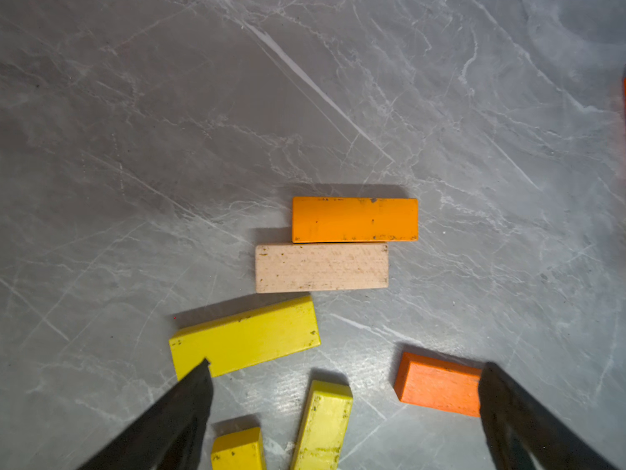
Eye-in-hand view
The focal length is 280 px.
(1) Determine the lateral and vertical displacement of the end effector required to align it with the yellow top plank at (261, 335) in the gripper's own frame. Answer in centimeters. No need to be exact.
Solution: left 6 centimetres, then down 6 centimetres
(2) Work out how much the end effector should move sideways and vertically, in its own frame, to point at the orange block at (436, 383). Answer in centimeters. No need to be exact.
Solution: right 6 centimetres, then down 10 centimetres
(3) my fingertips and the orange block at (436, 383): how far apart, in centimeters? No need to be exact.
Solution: 14 centimetres
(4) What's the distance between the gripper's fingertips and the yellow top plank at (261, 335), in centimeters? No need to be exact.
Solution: 10 centimetres
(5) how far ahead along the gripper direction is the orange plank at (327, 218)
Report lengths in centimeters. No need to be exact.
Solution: 10 centimetres
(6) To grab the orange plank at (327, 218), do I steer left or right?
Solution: left
